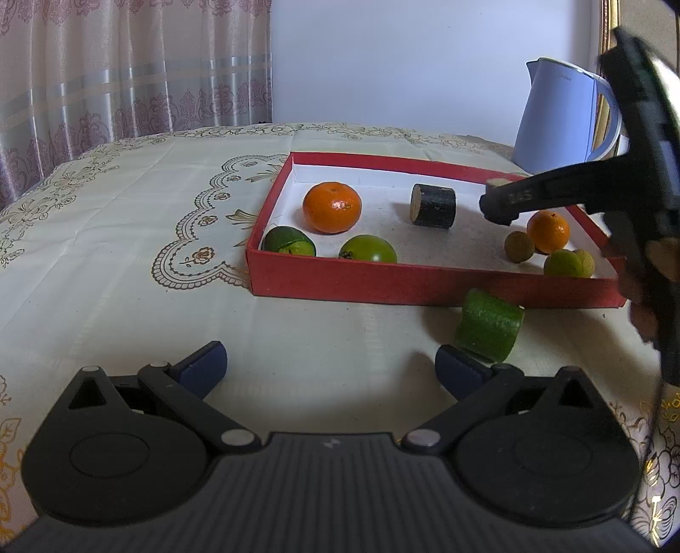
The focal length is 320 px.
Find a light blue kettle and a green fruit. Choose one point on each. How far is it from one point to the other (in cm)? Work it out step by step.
Light blue kettle: pixel (556, 131), depth ≈ 41.2 cm
Green fruit: pixel (364, 246), depth ≈ 18.3 cm
Gap in the image plane ≈ 43.8 cm
Depth gap = 41.2 - 18.3 = 22.9 cm
Straight-line distance = √(gap in the image plane² + depth gap²) = √(43.8² + 22.9²) = 49.4 cm
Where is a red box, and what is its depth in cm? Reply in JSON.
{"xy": [281, 275], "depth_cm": 17.7}
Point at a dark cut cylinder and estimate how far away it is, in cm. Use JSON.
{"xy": [433, 204], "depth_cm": 24.9}
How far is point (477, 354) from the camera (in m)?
0.159
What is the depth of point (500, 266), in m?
0.230
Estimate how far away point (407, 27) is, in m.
0.855
